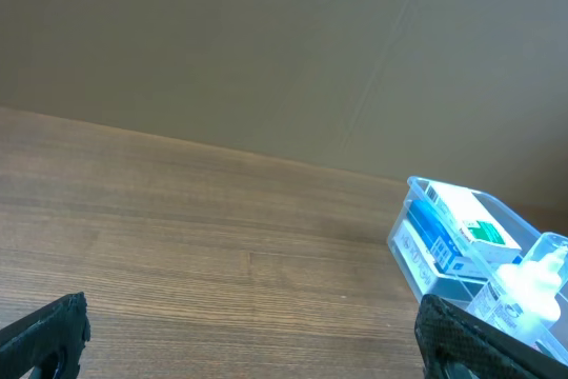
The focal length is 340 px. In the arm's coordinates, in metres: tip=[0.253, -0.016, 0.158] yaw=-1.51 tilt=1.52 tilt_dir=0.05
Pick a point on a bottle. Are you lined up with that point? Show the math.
Bottle: pixel (513, 303)
Spot straight below the gripper: below the image
Offset right in the image ≈ 0.243 m
Offset up in the image ≈ 0.131 m
Image right, in the arm's axes = (cos(yaw), sin(yaw)) = (cos(-1.51), sin(-1.51)) = (0.061, -0.998)
Image up, in the arm's axes = (-sin(yaw), cos(yaw)) = (0.998, 0.061)
Move = offset right × image right + offset up × image up = 0.243 × (0.061, -0.998) + 0.131 × (0.998, 0.061) = (0.146, -0.235) m
New position = tip + move = (0.253, -0.016) + (0.146, -0.235) = (0.399, -0.251) m
Length of the move = √(0.146² + (-0.235)²) = 0.277 m
Lined up (within 0.02 m)? 0.277 ≥ 0.02, so no
